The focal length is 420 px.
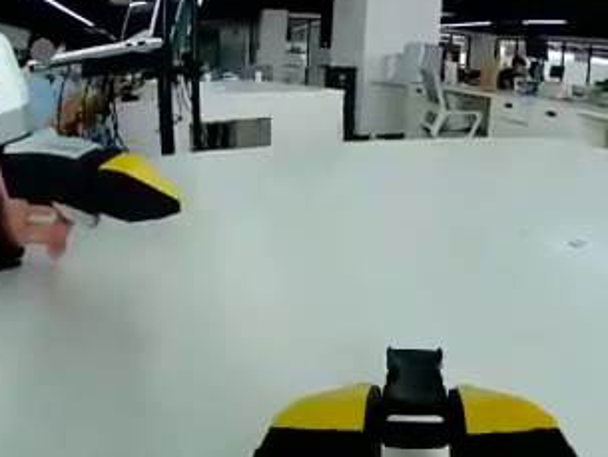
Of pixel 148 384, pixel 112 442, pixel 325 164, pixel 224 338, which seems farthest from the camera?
pixel 325 164

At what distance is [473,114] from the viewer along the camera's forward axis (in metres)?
2.996

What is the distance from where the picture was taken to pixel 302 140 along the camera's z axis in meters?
2.107

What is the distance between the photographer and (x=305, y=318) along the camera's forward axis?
22.7 centimetres

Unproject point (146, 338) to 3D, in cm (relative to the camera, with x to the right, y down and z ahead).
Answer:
(-8.7, 5.8, 21.1)

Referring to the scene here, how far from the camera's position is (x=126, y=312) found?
235 mm

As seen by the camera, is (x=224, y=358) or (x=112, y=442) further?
(x=224, y=358)

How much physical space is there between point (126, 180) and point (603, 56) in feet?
18.582

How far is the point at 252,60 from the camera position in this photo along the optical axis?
543.3 cm

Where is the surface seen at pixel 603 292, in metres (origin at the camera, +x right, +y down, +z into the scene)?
(0.189, 0.045, 0.219)

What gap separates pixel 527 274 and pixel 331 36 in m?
5.448

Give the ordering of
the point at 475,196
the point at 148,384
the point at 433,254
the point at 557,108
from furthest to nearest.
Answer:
1. the point at 557,108
2. the point at 475,196
3. the point at 433,254
4. the point at 148,384

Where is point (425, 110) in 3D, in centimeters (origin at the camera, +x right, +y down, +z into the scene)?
(103.3, -103.0, 345.6)

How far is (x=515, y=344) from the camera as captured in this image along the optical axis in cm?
18.8

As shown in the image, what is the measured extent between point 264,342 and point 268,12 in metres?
5.771

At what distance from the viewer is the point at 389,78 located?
13.693ft

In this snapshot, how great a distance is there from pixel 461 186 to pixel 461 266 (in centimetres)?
20.9

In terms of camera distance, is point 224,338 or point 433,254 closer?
point 224,338

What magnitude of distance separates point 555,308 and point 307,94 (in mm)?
1984

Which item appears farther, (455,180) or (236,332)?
(455,180)

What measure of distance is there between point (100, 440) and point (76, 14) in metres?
6.779

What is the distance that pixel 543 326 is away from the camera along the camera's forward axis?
19.9 centimetres

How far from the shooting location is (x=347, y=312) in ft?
0.757
